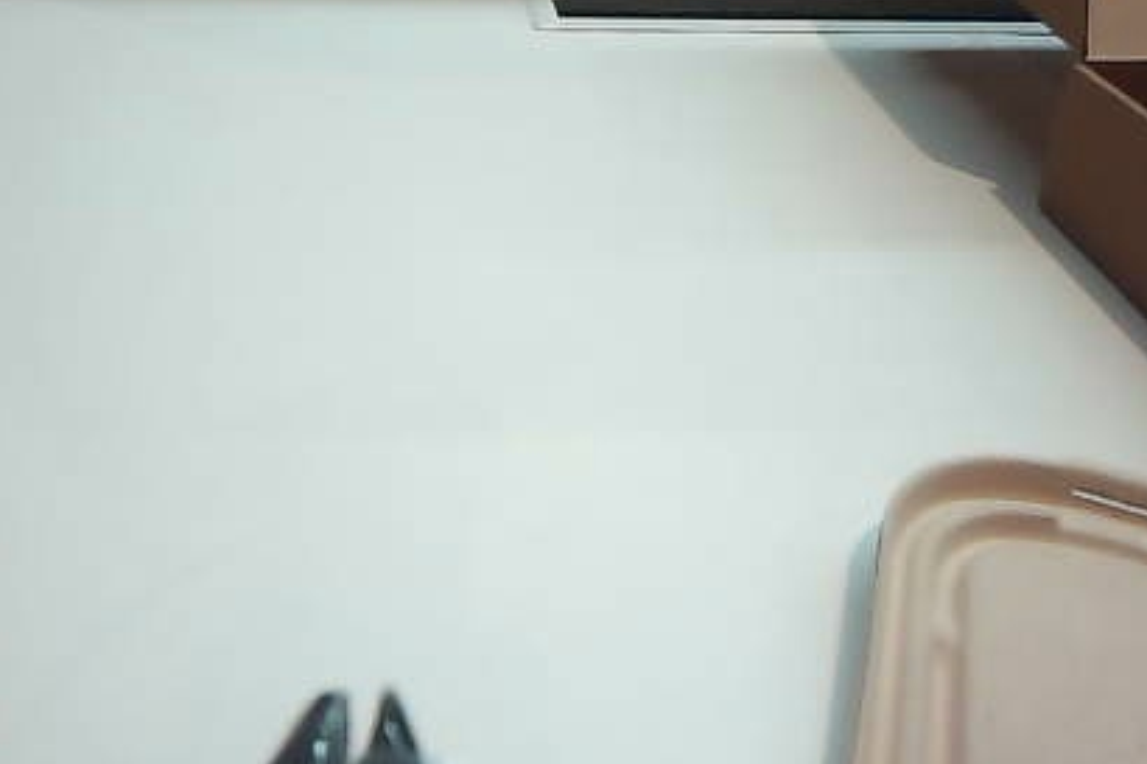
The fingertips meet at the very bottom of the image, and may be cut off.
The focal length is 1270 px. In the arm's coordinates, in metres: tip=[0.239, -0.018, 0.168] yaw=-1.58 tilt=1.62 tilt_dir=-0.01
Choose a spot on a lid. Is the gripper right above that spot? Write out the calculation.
Lid: pixel (1109, 698)
Going straight down, the gripper lands: below the image
Error right in the image ~ 0.152 m
Error up in the image ~ 0.147 m
Image right, in the arm's axes = (cos(yaw), sin(yaw)) = (cos(-1.58), sin(-1.58)) = (-0.009, -1.000)
Image up, in the arm's axes = (-sin(yaw), cos(yaw)) = (1.000, -0.009)
Move = error right * image right + error up * image up = 0.152 * (-0.009, -1.000) + 0.147 * (1.000, -0.009) = (0.146, -0.153) m
Target = tip + move = (0.239, -0.018) + (0.146, -0.153) = (0.385, -0.171) m
Distance to move = sqrt(0.146**2 + (-0.153)**2) = 0.211 m
Lined up (within 0.02 m)? 0.211 >= 0.02, so no
